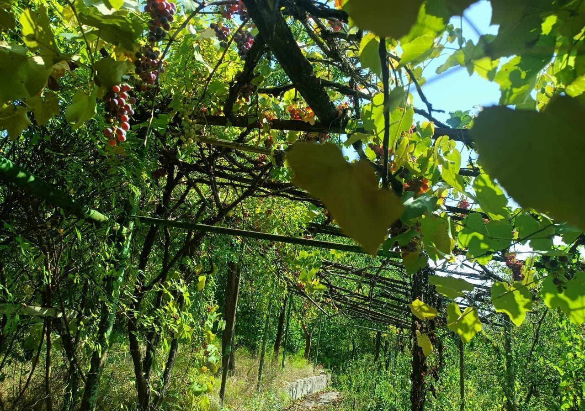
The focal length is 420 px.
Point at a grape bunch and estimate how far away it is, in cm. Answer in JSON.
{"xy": [118, 113], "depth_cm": 100.5}
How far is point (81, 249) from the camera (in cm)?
120.2
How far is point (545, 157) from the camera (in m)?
0.515
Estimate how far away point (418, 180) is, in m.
0.789
